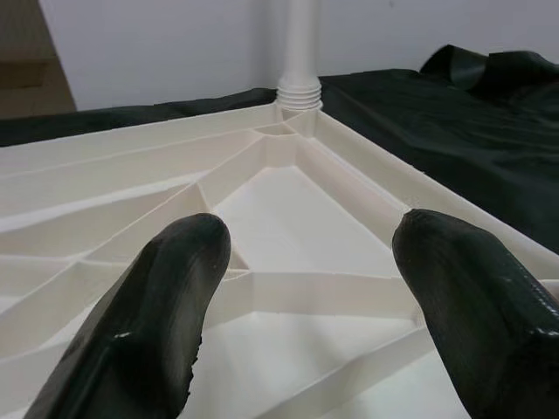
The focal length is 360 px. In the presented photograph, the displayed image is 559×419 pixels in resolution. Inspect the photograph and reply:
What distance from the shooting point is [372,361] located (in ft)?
0.571

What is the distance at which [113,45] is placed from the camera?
43.4cm

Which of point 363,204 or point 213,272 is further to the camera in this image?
point 363,204

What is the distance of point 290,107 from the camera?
14.11 inches

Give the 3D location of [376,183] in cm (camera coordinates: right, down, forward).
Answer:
(8.0, -1.9, 30.9)

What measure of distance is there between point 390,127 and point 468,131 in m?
0.106

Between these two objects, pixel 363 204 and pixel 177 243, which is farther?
pixel 363 204

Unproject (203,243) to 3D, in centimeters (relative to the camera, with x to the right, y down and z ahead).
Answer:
(-1.8, 0.9, 8.1)

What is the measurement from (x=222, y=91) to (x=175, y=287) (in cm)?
47.8

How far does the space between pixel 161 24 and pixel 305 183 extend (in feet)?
0.952

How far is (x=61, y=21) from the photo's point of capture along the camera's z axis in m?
0.404

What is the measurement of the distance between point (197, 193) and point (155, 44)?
0.280 metres

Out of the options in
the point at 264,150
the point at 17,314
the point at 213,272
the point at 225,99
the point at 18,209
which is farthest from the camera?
the point at 225,99

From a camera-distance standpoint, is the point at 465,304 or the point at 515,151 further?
the point at 515,151

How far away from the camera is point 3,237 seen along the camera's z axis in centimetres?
22.4

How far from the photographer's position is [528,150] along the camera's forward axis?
1.416 ft

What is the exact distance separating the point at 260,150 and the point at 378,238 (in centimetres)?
13.5

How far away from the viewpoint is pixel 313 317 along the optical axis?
208 millimetres

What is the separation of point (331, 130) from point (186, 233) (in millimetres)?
283

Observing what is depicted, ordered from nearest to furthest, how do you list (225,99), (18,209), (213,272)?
(213,272), (18,209), (225,99)

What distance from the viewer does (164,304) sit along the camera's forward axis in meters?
0.062

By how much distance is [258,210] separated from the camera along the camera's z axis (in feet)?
0.939

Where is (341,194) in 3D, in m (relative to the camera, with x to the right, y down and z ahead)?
(0.048, -0.010, 0.294)
